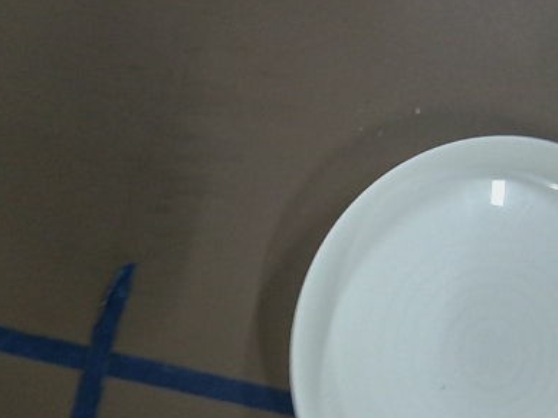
**Estimate how far from the lens the surface at <28, 247> is. Use mm. Format: JSON**
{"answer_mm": 259}

**the depth at the surface at <105, 190>? Use mm. Format: JSON**
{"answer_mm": 266}

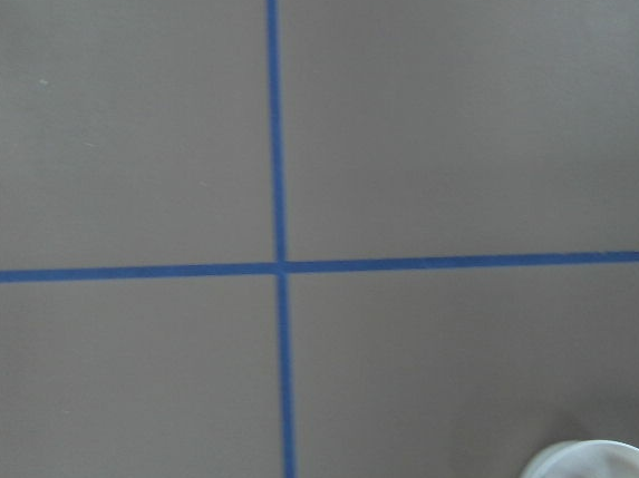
**Estimate how far from the lens the surface at <253, 203> is. Use mm. Format: JSON**
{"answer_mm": 407}

**the depth at the surface at <104, 171>? Use mm. Format: JSON**
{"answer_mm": 410}

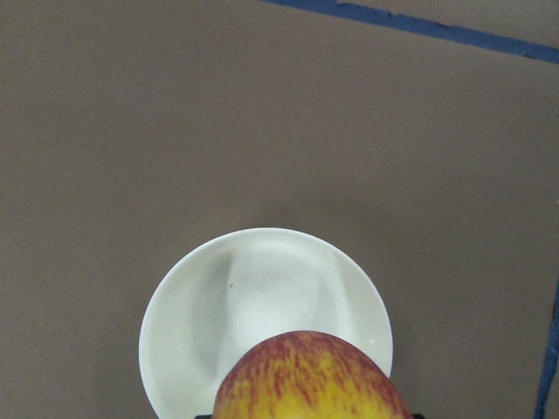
**Estimate how far from the lens the surface at <97, 45> is. Use mm. Format: JSON**
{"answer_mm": 216}

**the depth at the surface at <320, 313>? Use mm. Format: JSON**
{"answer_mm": 222}

